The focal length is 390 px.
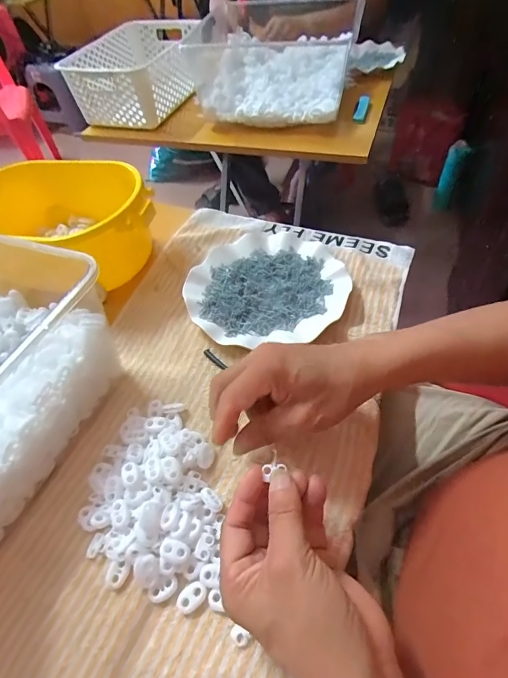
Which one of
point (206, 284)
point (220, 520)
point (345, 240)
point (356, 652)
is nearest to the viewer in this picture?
point (356, 652)

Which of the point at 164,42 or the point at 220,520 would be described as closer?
the point at 220,520

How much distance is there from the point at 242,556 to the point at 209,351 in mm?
217

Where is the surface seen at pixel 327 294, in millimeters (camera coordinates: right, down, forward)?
(83, -50, 438)

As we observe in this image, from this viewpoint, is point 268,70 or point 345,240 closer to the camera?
point 345,240

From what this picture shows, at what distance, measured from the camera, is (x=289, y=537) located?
0.229 meters

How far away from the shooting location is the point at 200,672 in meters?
0.258

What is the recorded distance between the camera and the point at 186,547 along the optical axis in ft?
0.958

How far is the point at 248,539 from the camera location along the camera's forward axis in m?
0.256

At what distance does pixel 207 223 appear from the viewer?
560 millimetres

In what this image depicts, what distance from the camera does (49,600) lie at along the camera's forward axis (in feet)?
0.962

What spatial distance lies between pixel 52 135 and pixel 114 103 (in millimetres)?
1354

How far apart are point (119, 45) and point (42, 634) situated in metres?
1.090

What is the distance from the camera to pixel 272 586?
218 millimetres

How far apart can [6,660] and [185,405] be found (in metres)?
0.223

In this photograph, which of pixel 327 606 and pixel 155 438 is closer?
pixel 327 606

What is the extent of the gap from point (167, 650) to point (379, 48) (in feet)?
3.861

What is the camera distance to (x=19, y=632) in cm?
28.3

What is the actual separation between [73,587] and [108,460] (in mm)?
97

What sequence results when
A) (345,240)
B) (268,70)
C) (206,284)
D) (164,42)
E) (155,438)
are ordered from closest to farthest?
1. (155,438)
2. (206,284)
3. (345,240)
4. (268,70)
5. (164,42)

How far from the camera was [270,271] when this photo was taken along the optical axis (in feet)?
1.551

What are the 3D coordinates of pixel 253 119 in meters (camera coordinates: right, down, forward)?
(-0.002, -0.414, 0.727)

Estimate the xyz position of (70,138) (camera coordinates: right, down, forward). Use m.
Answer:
(-0.885, -0.968, 1.860)
